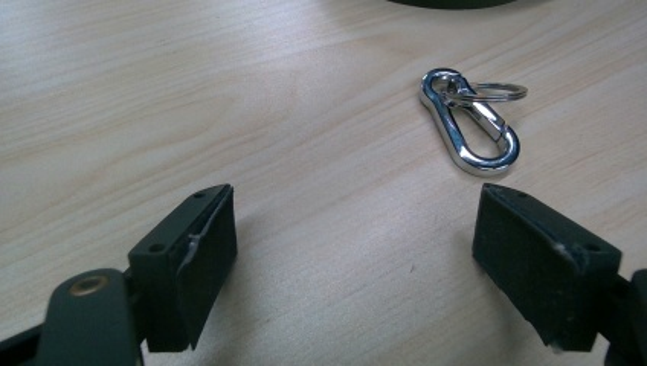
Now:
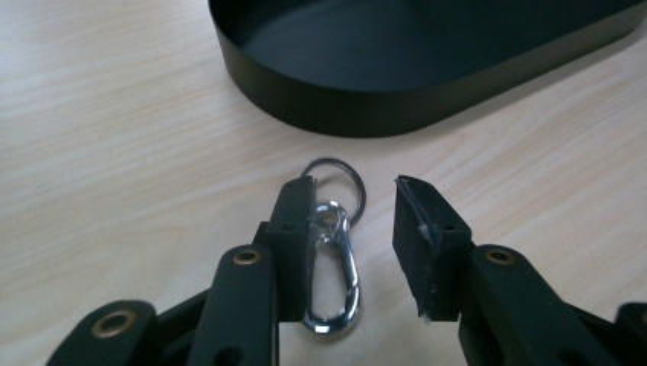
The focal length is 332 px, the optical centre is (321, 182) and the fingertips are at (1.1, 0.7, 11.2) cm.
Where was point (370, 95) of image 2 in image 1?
out of view
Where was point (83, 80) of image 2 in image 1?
out of view
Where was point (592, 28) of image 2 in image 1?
out of view
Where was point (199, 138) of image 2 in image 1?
[297, 7]
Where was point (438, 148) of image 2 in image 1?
[525, 18]
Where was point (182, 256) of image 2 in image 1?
[301, 90]
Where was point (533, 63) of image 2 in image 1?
out of view
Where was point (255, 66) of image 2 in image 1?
out of view
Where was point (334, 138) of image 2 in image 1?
[425, 9]
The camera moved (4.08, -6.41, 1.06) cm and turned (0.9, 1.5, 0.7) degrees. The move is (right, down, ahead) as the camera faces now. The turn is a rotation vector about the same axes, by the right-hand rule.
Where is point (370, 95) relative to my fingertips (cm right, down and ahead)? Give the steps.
In image 1: out of view, so can't triangulate
Depth ≈ 13.2 cm
Right of the camera = (x - centre x) · depth / focal length = (370 - 321) · 13.2 / 332 = 1.9 cm
Down from the camera = (y - centre y) · depth / focal length = (95 - 182) · 13.2 / 332 = -3.5 cm
From the fingertips = (right, down, depth) - fingertips = (1.9, -3.5, 13.2) - (1.1, 0.7, 11.2) = (0.8, -4.2, 2.0) cm
If I closed now, would that point be between the fingertips? no
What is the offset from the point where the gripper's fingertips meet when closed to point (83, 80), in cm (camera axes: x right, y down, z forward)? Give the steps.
In image 1: out of view, so can't triangulate
Depth ≈ 17.4 cm
Right of the camera ≈ -12.7 cm
Down from the camera ≈ -5.4 cm
From the fingertips = (right, down, depth) - fingertips = (-12.7, -5.4, 17.4) - (1.1, 0.7, 11.2) = (-13.8, -6.1, 6.2) cm
If I closed now, would that point be between the fingertips? no
